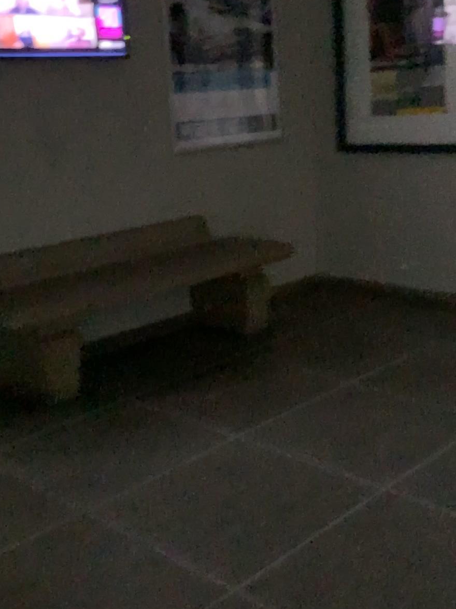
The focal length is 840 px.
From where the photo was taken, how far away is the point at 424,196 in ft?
15.6

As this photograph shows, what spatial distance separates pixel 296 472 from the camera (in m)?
2.89

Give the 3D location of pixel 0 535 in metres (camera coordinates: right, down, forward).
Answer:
(-0.69, 0.70, 2.63)

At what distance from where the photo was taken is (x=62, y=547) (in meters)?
2.54

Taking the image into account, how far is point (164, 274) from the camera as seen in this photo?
13.1 ft

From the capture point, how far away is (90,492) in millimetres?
2867

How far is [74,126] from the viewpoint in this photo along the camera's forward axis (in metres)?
4.08

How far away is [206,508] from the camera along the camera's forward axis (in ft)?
8.86

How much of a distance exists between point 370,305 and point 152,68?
1794mm

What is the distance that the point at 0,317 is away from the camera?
11.6 feet

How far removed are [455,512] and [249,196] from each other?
2.76 m

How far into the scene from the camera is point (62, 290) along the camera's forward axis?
3.77 m

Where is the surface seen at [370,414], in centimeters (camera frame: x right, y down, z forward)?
(56, 43, 332)

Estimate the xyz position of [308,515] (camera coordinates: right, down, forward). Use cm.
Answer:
(25, 65, 261)
